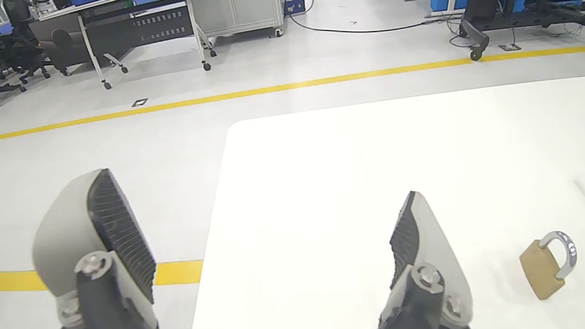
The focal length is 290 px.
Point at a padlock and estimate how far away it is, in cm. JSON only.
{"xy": [537, 262], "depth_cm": 24.9}
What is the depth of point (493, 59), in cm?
188.7
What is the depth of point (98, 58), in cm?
295.6
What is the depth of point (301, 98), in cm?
194.2
